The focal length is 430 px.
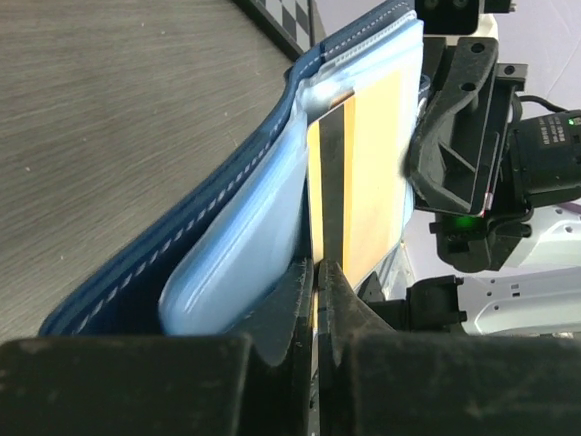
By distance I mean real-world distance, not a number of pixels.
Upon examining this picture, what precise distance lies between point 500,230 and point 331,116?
0.901ft

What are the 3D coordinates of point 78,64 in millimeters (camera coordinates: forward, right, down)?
(291, -139, -101)

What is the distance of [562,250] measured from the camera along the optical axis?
14.12 inches

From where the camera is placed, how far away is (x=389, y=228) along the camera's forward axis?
0.605ft

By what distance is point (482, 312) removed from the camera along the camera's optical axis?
492 millimetres

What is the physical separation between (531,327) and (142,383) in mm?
531

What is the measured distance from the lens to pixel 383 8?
13.9 centimetres

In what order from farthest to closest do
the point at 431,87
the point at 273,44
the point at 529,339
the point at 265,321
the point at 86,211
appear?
the point at 273,44 → the point at 86,211 → the point at 431,87 → the point at 265,321 → the point at 529,339

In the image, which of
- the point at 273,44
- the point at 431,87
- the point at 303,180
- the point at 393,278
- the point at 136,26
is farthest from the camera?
the point at 393,278

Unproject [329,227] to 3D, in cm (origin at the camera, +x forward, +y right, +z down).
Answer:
(14.0, 1.3, 0.3)

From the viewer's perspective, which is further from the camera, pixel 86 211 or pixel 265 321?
pixel 86 211

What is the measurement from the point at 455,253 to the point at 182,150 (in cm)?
24.4

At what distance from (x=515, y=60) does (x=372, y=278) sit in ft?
1.36

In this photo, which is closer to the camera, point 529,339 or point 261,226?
point 529,339

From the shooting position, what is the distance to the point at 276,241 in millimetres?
113

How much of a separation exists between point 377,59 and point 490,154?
0.446ft

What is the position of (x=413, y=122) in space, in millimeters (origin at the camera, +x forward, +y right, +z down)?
(171, 50, -39)

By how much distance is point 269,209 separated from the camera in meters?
0.11

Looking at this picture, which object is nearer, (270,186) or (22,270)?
(270,186)

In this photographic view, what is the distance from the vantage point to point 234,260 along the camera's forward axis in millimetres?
96

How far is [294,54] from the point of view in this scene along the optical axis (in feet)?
1.84

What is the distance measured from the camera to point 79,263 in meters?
0.27

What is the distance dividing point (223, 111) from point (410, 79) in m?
0.30
